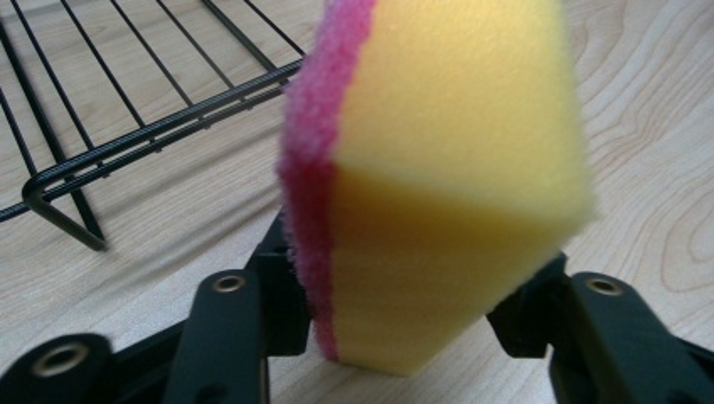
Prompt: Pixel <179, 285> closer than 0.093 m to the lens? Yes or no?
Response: no

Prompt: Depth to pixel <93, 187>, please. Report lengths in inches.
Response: It's about 6.0 in away.

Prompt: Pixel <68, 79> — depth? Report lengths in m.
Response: Its depth is about 0.185 m.

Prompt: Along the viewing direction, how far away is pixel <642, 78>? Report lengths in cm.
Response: I'd say 21.3 cm.

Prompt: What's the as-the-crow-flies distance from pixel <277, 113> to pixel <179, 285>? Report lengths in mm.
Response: approx 92 mm

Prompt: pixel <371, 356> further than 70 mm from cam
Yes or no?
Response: yes

